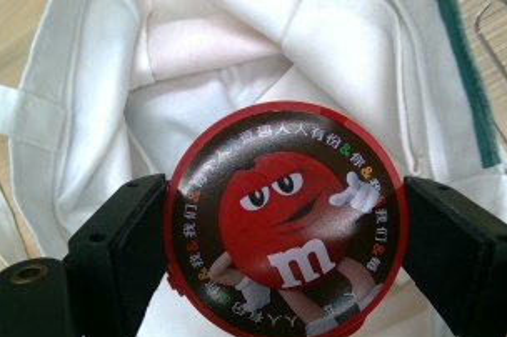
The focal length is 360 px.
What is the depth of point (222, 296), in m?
0.088
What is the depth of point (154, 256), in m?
0.087
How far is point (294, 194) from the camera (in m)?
0.087
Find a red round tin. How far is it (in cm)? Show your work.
Location: (286, 209)
Edge pixels: (165, 223), (406, 223)
Size in the image = 406 - 165 = 241 px
Real size ≈ 5.9 cm
Distance = focal length × real size / size in the image = 360 × 5.9 / 241 = 8.8 cm
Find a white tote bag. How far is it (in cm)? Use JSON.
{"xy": [145, 67], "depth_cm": 23.3}
